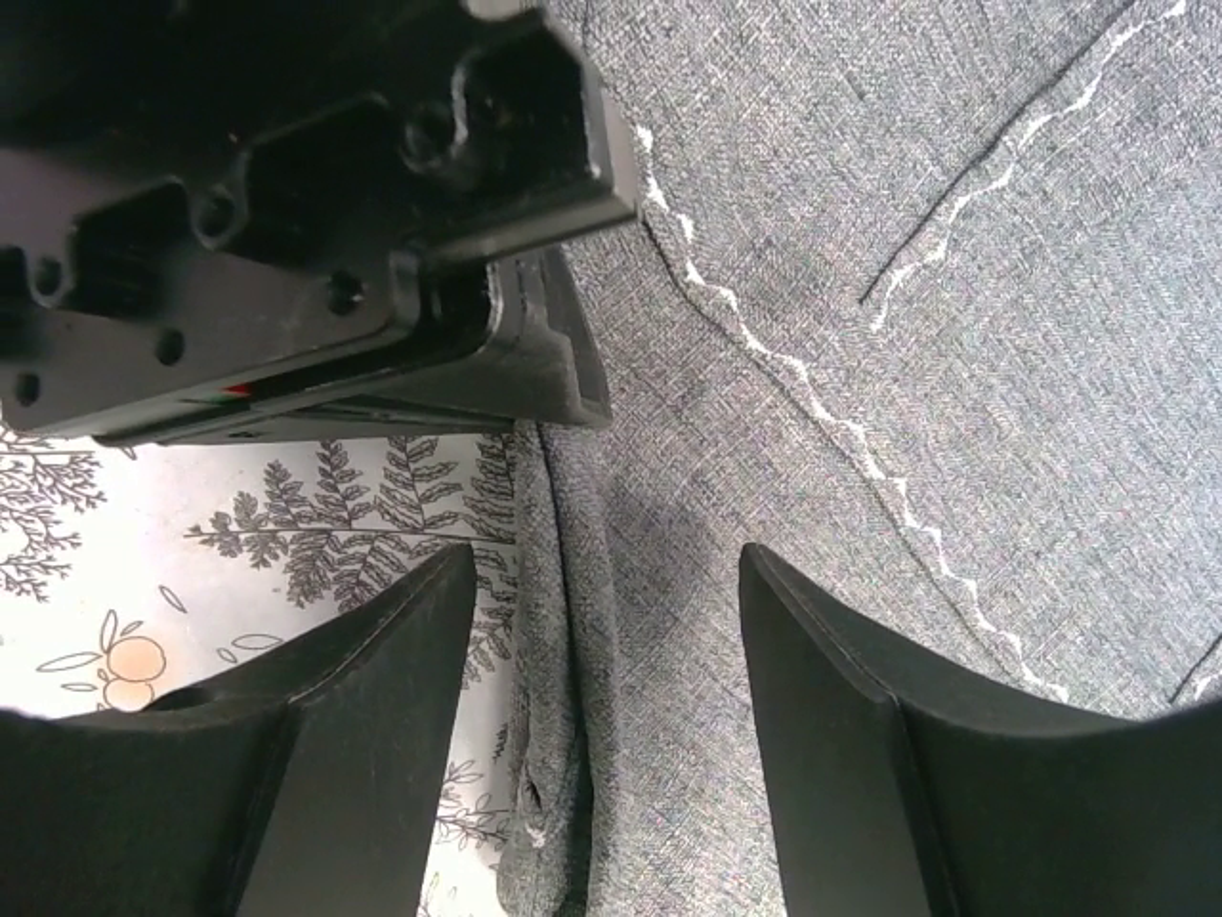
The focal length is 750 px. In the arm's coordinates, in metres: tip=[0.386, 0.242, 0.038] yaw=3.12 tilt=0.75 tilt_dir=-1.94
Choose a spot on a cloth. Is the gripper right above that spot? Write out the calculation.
Cloth: pixel (905, 314)
Where the gripper would land: (586, 545)
Error right in the picture ≈ 0.084 m
Error up in the picture ≈ 0.051 m
Picture right, in the arm's axes = (cos(yaw), sin(yaw)) = (cos(3.12), sin(3.12)) = (-1.000, 0.022)
Picture up, in the arm's axes = (-sin(yaw), cos(yaw)) = (-0.022, -1.000)
Move = error right × picture right + error up × picture up = 0.084 × (-1.000, 0.022) + 0.051 × (-0.022, -1.000) = (-0.085, -0.049) m
Goal = tip + move = (0.386, 0.242) + (-0.085, -0.049) = (0.301, 0.193) m
Length of the move = √((-0.085)² + (-0.049)²) = 0.098 m
Lined up (within 0.02 m)? 0.098 ≥ 0.02, so no
